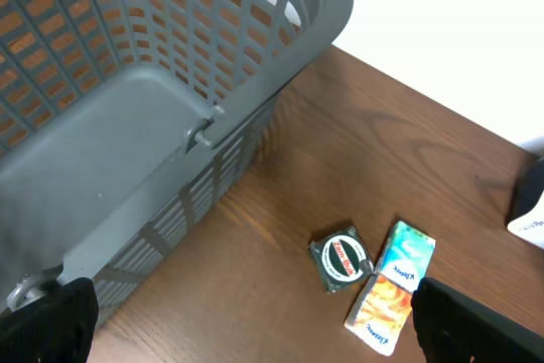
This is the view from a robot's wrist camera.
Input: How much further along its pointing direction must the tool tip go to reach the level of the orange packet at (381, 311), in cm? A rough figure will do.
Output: about 20 centimetres
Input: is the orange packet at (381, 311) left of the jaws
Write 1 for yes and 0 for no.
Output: 0
